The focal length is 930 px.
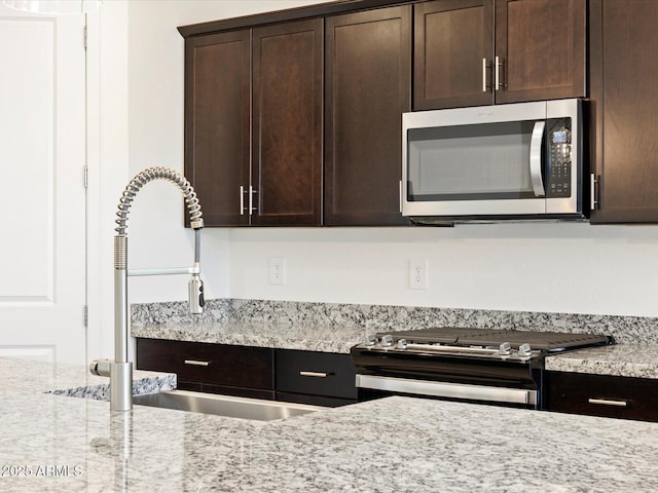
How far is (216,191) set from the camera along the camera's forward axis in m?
4.12

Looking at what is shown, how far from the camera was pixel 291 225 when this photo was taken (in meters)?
3.88

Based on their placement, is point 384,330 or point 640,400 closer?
point 640,400

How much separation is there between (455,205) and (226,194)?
117cm

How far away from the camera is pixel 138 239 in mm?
4113

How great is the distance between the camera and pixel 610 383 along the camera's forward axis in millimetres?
2781

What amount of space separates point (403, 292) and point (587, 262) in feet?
2.68

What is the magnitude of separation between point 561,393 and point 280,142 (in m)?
1.66

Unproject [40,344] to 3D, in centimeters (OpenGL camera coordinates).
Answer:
(-121, -41, -389)

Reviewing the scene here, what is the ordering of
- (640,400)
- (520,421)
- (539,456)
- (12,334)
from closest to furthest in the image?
(539,456) → (520,421) → (640,400) → (12,334)

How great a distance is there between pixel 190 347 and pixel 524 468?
264cm

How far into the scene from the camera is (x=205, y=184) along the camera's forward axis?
4160mm

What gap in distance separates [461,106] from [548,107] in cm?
35

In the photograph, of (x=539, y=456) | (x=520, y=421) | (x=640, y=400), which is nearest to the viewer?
(x=539, y=456)

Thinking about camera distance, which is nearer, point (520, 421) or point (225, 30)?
point (520, 421)

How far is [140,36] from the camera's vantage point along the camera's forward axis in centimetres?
418

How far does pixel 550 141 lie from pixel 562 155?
0.23ft

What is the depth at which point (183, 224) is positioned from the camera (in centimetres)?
430

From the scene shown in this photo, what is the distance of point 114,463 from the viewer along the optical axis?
4.43 ft

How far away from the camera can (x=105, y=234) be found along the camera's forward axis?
3.97 m

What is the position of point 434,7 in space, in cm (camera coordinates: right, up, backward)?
(40, 90, -348)

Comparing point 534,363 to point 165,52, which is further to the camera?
point 165,52

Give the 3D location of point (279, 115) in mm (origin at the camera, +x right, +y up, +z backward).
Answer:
(-211, 555, -3928)
